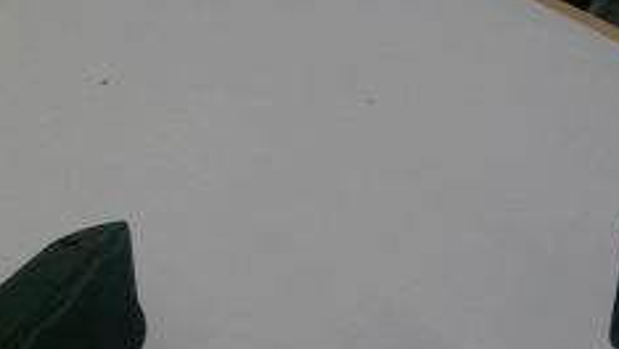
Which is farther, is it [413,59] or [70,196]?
[413,59]

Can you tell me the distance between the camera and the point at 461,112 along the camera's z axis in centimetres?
27.3

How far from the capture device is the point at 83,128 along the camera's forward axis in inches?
7.99

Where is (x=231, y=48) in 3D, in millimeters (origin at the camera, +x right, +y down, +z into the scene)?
(-35, -57, 267)

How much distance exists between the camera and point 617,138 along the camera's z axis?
293mm

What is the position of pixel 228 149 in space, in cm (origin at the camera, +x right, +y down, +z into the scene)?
(-2.9, -0.9, 21.2)

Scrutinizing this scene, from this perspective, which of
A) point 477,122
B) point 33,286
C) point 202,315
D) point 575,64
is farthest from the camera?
point 575,64

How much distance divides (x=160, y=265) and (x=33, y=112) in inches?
3.18

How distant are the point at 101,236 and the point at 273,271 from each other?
0.298 ft

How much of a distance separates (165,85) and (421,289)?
0.422ft

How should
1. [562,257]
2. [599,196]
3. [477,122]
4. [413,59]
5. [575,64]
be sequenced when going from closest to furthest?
[562,257] → [599,196] → [477,122] → [413,59] → [575,64]

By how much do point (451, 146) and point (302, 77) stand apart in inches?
2.86

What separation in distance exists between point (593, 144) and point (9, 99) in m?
0.26

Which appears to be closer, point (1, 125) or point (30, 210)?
point (30, 210)

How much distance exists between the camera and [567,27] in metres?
0.40

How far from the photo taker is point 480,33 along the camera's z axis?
1.155 feet

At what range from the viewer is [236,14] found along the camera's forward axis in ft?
0.96

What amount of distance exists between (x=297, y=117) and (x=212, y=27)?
7.3cm

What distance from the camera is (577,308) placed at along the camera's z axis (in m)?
0.19

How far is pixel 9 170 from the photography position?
0.591ft

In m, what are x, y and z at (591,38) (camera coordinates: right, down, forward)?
(0.193, -0.093, 0.395)

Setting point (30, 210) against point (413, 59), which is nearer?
point (30, 210)

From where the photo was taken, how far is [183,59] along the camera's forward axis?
25.1 centimetres
